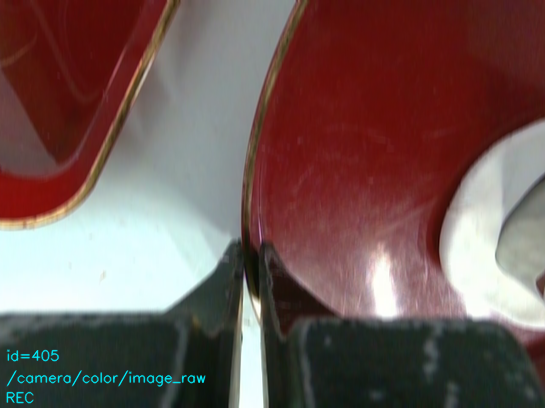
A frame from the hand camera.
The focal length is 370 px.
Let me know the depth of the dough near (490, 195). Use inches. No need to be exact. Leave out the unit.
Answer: 6
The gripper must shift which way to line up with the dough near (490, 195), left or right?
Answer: right
